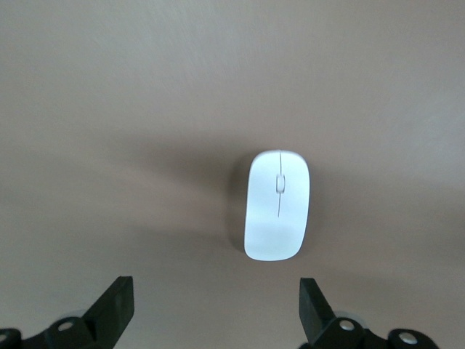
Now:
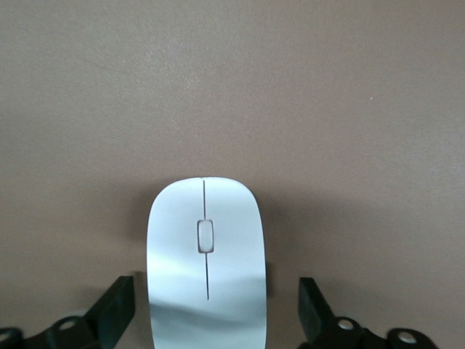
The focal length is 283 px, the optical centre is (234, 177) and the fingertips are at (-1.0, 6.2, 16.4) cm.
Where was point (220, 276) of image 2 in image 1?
[285, 206]
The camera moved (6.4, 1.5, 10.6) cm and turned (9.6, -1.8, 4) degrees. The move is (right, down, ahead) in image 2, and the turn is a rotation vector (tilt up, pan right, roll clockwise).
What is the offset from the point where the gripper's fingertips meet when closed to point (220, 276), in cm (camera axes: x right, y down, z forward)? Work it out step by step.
Match in image 1: (285, 206)
Lens distortion: small
With the camera's turn undone = (285, 206) rotated by (-9.6, 1.8, -4) degrees = (300, 251)
Disparity in x = 300 - 220 = 80 px
Pixels from centre = 300 - 234 = 66 px
Depth = (focal length × move right - pixels from centre × move ahead) / disparity = (283 × 6.4 - 66 × 10.6) / 80 = (1811.2 - 699.6) / 80 = 1111.6 / 80 = 13.9 cm
Right of the camera = (x - centre x) × depth / focal length = (220 - 234) × 13.9 / 283 = -0.7 cm
Down from the camera = (y - centre y) × depth / focal length = (276 - 177) × 13.9 / 283 = 4.9 cm
Offset = (right, down, depth) - fingertips = (-0.7, 4.9, 13.9) - (-1.0, 6.2, 16.4) = (0.3, -1.3, -2.5) cm
Between the fingers? maybe
